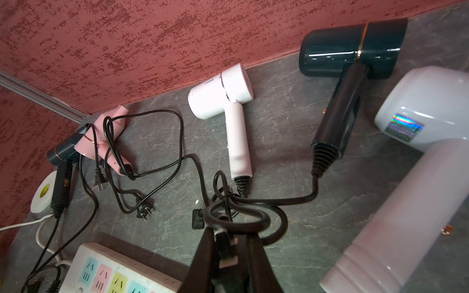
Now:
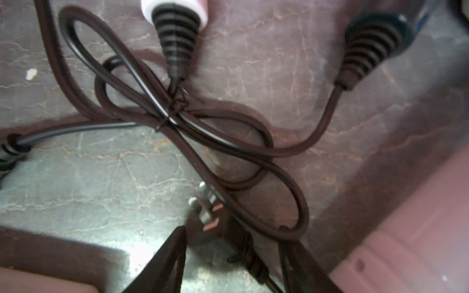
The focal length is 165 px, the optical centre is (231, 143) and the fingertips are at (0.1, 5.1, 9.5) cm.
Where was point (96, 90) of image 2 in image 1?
[213, 199]
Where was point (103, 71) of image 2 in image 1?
[218, 192]
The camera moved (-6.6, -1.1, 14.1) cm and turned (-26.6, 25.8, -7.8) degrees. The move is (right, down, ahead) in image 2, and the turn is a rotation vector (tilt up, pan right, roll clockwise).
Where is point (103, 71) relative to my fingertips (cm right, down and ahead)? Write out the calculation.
Same point in image 1: (218, 192)
Lens distortion: small, but non-square pixels can throw off triangulation
Estimated depth ≈ 8.6 cm
Right of the camera ≈ -6.7 cm
Down from the camera ≈ -3.5 cm
Offset = (right, down, depth) − fingertips = (-6.7, -3.5, 8.6) − (0.1, 5.1, 9.5) = (-6.8, -8.6, -0.9) cm
If I closed now, would that point be between the fingertips? no
